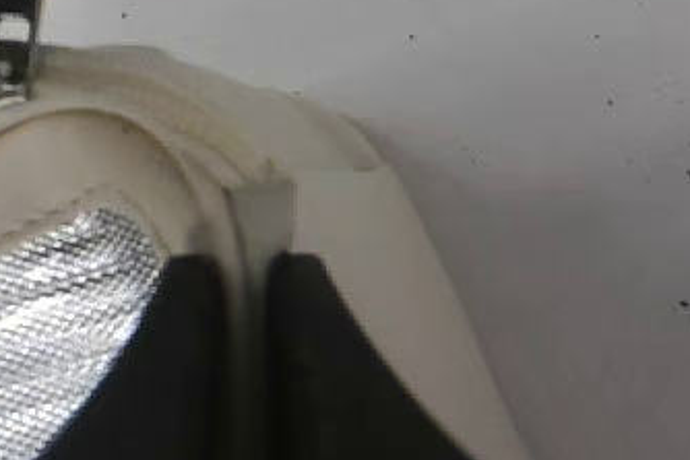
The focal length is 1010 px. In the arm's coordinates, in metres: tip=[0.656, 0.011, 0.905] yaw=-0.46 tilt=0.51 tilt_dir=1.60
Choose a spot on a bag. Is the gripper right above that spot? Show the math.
Bag: pixel (127, 362)
Spot straight below the gripper: (369, 248)
Offset right in the picture ≈ -0.004 m
Offset up in the picture ≈ 0.004 m
Picture right, in the arm's axes = (cos(yaw), sin(yaw)) = (cos(-0.46), sin(-0.46)) = (0.896, -0.444)
Picture up, in the arm's axes = (-sin(yaw), cos(yaw)) = (0.444, 0.896)
Move = offset right × picture right + offset up × picture up = -0.004 × (0.896, -0.444) + 0.004 × (0.444, 0.896) = (-0.002, 0.005) m
Goal = tip + move = (0.656, 0.011) + (-0.002, 0.005) = (0.654, 0.016) m
Distance to move = √((-0.002)² + 0.005²) = 0.005 m
Lined up (within 0.02 m)? 0.005 < 0.02, so yes
